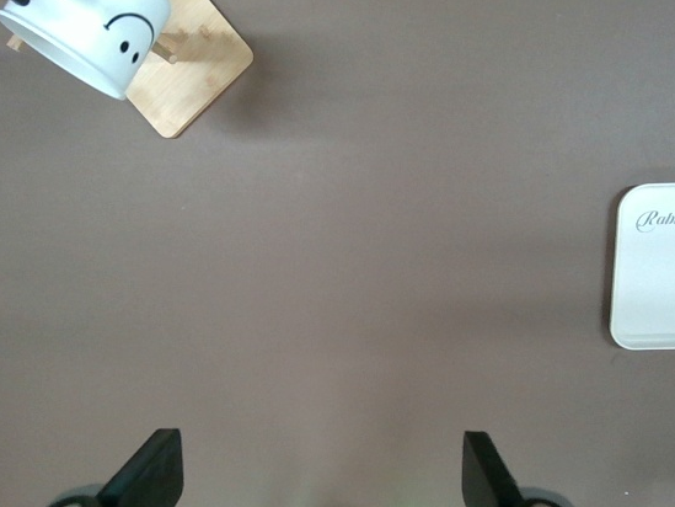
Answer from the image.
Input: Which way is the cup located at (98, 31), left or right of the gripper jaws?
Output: left
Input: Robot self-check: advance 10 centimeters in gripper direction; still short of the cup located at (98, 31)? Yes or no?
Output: yes
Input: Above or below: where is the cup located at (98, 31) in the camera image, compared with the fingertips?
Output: above
